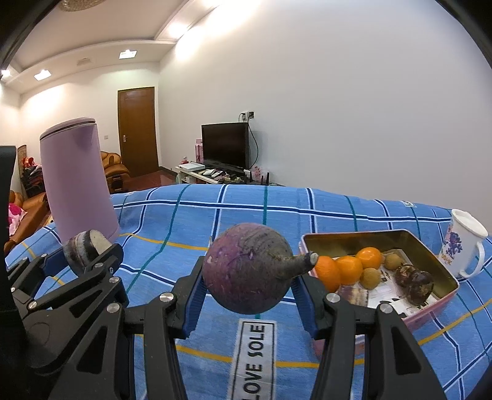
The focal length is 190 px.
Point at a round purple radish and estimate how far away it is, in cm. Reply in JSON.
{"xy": [250, 264], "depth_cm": 8.2}
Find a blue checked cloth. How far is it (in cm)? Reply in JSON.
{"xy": [175, 221], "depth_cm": 30.7}
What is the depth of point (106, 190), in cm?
27.2
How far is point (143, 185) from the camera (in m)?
3.220
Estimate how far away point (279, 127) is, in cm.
147.3
